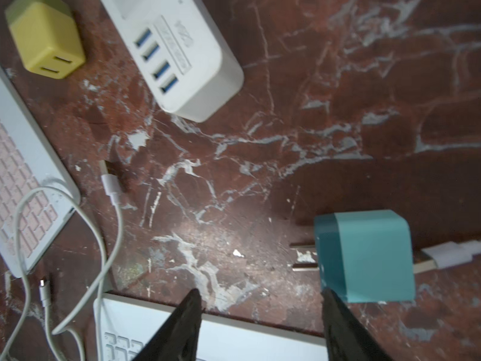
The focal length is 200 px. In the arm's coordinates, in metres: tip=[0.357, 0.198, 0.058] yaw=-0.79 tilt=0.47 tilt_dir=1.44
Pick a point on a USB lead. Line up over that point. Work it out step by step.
USB lead: at (452, 255)
Spot straight below the gripper: (282, 252)
Gap right in the picture: about 0.090 m
Gap up in the picture: about 0.016 m
Picture right, in the arm's axes = (cos(yaw), sin(yaw)) = (cos(-0.79), sin(-0.79)) = (0.704, -0.710)
Picture up, in the arm's axes = (-sin(yaw), cos(yaw)) = (0.710, 0.704)
Move = gap right * picture right + gap up * picture up = 0.090 * (0.704, -0.710) + 0.016 * (0.710, 0.704) = (0.075, -0.053) m
Goal = tip + move = (0.357, 0.198) + (0.075, -0.053) = (0.432, 0.145) m
Distance to move = sqrt(0.075^2 + (-0.053)^2) = 0.092 m
Lined up before moving (within 0.02 m)? 0.092 >= 0.02, so no
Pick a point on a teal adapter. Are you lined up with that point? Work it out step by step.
Teal adapter: at (369, 256)
Spot straight below the gripper: (282, 252)
Gap right in the picture: about 0.049 m
Gap up in the picture: about 0.015 m
Picture right, in the arm's axes = (cos(yaw), sin(yaw)) = (cos(-0.79), sin(-0.79)) = (0.704, -0.710)
Picture up, in the arm's axes = (-sin(yaw), cos(yaw)) = (0.710, 0.704)
Move = gap right * picture right + gap up * picture up = 0.049 * (0.704, -0.710) + 0.015 * (0.710, 0.704) = (0.045, -0.024) m
Goal = tip + move = (0.357, 0.198) + (0.045, -0.024) = (0.402, 0.174) m
Distance to move = sqrt(0.045^2 + (-0.024)^2) = 0.051 m
Lined up (within 0.02 m)? 0.051 >= 0.02, so no
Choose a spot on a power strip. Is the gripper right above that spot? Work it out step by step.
Power strip: at (181, 59)
Spot straight below the gripper: (282, 252)
Gap right in the picture: about -0.054 m
Gap up in the picture: about 0.112 m
Picture right, in the arm's axes = (cos(yaw), sin(yaw)) = (cos(-0.79), sin(-0.79)) = (0.704, -0.710)
Picture up, in the arm's axes = (-sin(yaw), cos(yaw)) = (0.710, 0.704)
Move = gap right * picture right + gap up * picture up = -0.054 * (0.704, -0.710) + 0.112 * (0.710, 0.704) = (0.042, 0.117) m
Goal = tip + move = (0.357, 0.198) + (0.042, 0.117) = (0.399, 0.315) m
Distance to move = sqrt(0.042^2 + 0.117^2) = 0.124 m
Lined up (within 0.02 m)? 0.124 >= 0.02, so no
